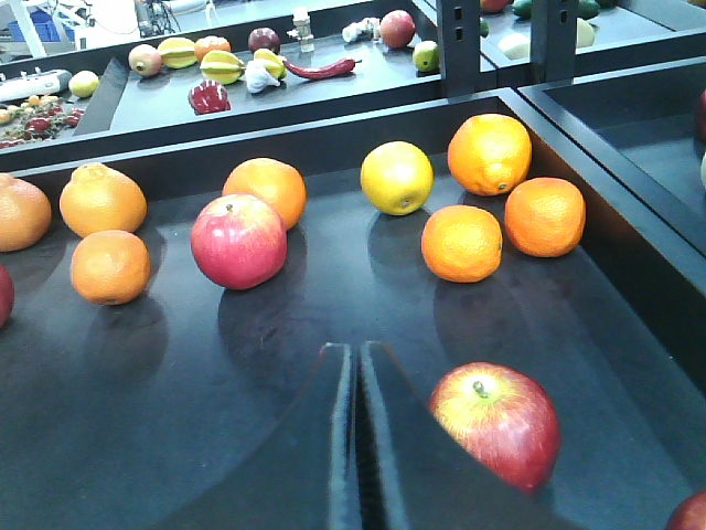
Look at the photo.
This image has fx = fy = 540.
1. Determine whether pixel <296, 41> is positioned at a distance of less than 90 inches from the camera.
yes
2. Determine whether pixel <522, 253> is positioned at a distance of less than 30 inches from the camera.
yes
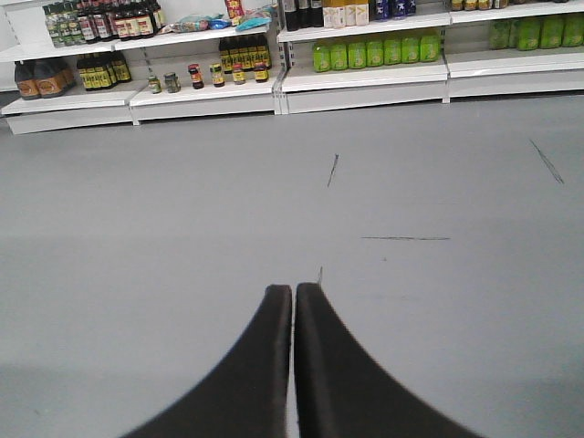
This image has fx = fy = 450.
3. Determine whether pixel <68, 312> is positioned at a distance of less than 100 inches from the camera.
yes
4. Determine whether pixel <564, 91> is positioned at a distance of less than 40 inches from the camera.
no
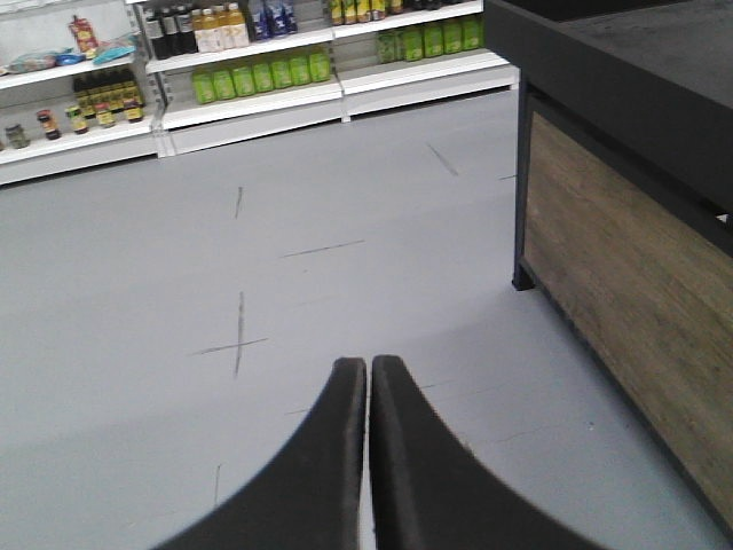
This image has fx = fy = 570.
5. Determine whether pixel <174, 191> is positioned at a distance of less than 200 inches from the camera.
yes
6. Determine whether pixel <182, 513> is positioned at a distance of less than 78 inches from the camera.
yes
